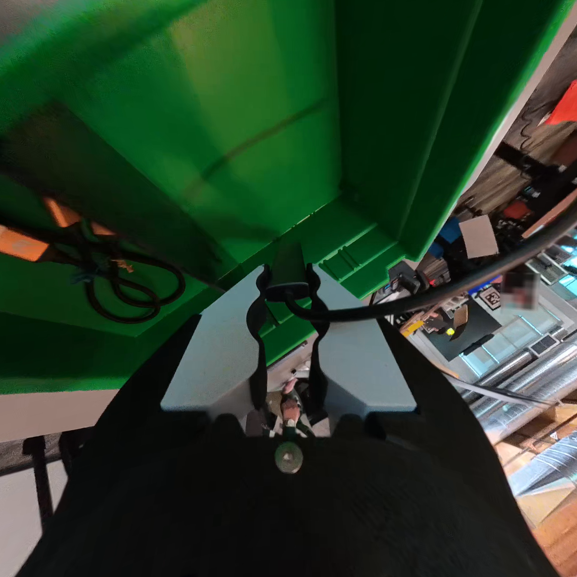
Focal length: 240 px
> Work out how far point (151,178) is from the camera's viewpoint. I need it in mm. Just the number.
141
> Work out how far point (395,448) is from the camera's viewpoint. I need it in mm. Just the number.
51
> Work out how far point (465,40) is from the camera's viewpoint. I need it in mm. Just the number.
92
> Work out how far point (47,455) is from the camera's viewpoint. I need it in mm. Just the number.
2171
> Work out how far point (230,247) is from the camera's viewpoint. I need it in mm. Just the number.
224
> Work out how far point (188,296) is from the camera's viewpoint. I need it in mm. Just the number.
246
> Estimate the camera's range to point (219,275). I need it in mm. Just the number.
240
